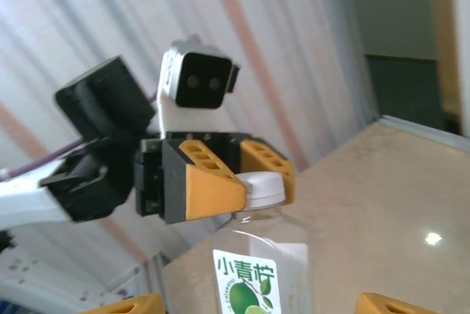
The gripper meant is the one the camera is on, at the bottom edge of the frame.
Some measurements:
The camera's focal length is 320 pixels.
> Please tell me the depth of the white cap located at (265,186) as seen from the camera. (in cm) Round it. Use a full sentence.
The depth of the white cap located at (265,186) is 20cm.
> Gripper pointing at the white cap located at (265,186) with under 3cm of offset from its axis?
yes
